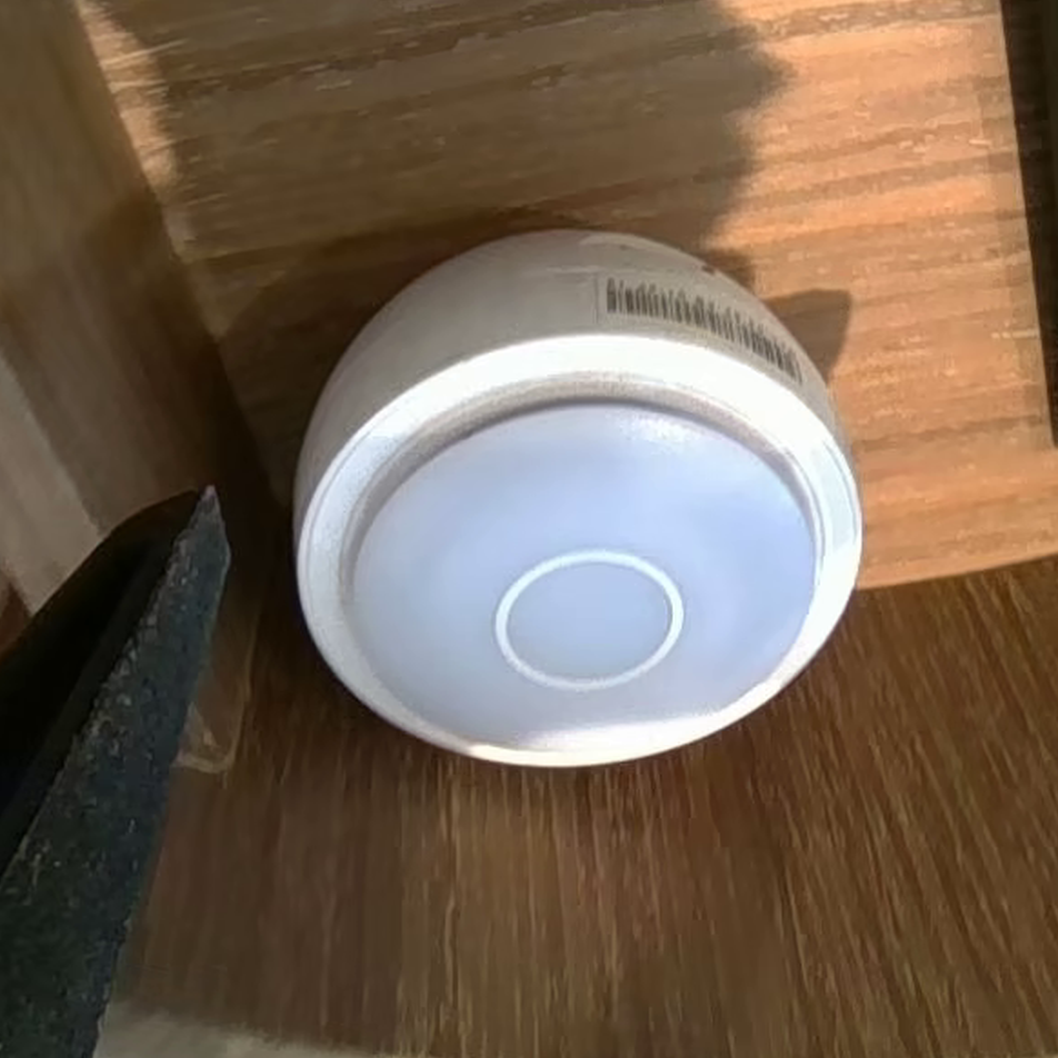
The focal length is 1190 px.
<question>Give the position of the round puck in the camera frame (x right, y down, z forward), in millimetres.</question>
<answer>(-1, -9, 153)</answer>
